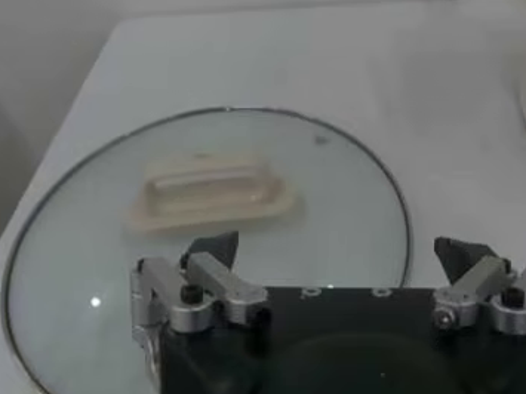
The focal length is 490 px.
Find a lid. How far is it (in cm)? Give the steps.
Pixel: (331, 240)
Edge pixels: (3, 323), (376, 160)
Apparent size = sqrt((376 - 3)^2 + (323 - 160)^2) = 407 px
Actual size ≈ 28.7 cm
Distance = focal length * actual size / apparent size = 490 * 28.7 / 407 = 34.6 cm
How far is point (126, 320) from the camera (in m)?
0.30
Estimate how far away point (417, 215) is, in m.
0.37
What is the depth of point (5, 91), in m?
0.69
